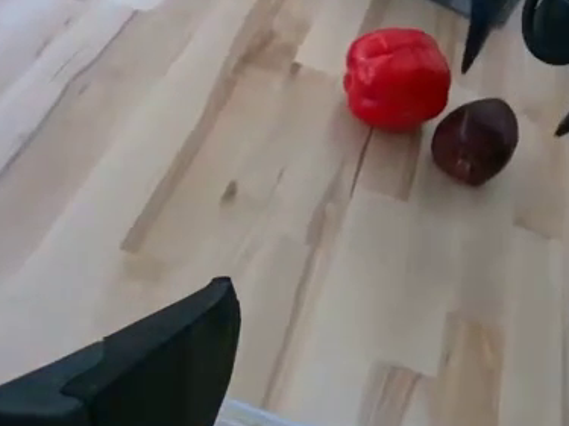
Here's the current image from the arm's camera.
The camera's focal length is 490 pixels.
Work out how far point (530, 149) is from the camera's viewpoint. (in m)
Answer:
0.423
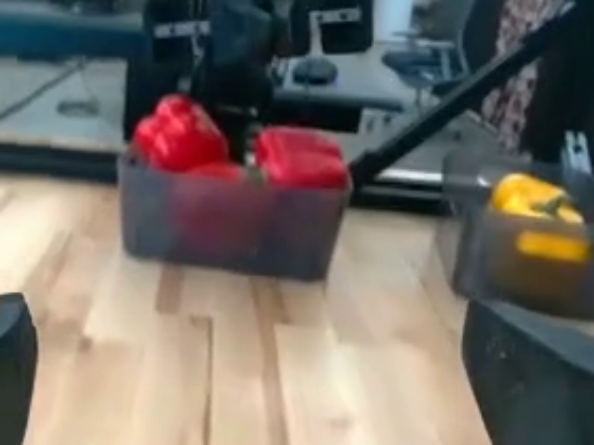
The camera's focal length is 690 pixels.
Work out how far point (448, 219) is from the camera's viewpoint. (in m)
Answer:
0.684
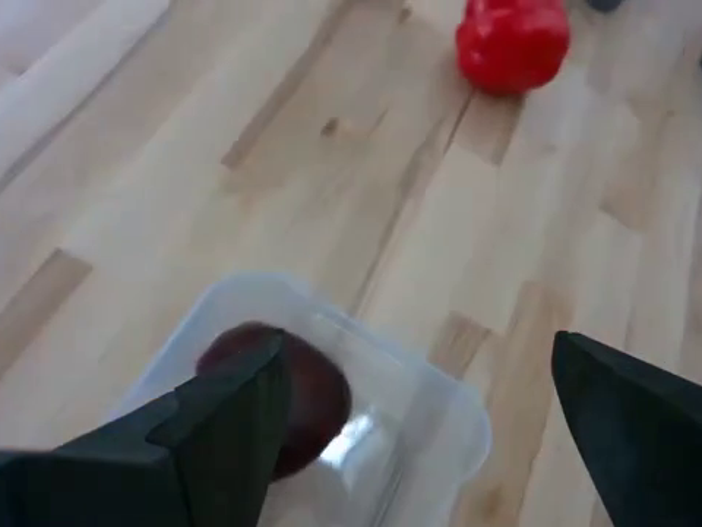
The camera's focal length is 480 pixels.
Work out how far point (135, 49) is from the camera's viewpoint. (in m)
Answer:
0.338
